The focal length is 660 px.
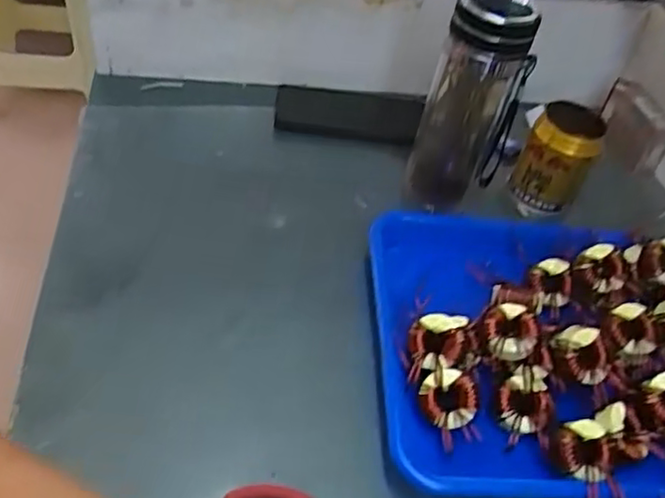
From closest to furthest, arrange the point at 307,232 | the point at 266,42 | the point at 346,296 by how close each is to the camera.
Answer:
1. the point at 346,296
2. the point at 307,232
3. the point at 266,42

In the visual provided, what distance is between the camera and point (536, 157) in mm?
631

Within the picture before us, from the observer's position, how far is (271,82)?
75.6cm

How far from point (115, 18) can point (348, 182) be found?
29.8 centimetres

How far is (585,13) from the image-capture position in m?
0.740

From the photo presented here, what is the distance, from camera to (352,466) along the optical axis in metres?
0.452

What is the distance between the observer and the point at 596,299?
53.3 cm

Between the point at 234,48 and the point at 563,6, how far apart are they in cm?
36.2

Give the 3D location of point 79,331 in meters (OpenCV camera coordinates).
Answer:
(-0.184, 0.060, 0.477)

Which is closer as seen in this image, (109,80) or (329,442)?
(329,442)

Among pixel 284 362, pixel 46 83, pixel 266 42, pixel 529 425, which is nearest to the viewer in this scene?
pixel 529 425

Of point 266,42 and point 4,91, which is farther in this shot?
point 4,91

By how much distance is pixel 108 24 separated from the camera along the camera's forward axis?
684 mm

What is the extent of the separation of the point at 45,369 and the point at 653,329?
17.24 inches

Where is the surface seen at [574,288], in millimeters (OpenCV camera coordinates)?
(193, 32, 533)

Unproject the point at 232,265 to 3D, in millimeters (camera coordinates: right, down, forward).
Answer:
(-85, 14, 564)

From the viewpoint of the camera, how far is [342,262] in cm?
57.7

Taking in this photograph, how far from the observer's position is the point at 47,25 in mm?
2112

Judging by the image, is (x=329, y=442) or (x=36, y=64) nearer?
(x=329, y=442)

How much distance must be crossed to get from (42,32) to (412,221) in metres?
1.987

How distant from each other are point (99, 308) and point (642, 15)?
2.179 feet

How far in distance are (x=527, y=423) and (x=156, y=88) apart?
0.516 metres

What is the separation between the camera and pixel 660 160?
730 millimetres
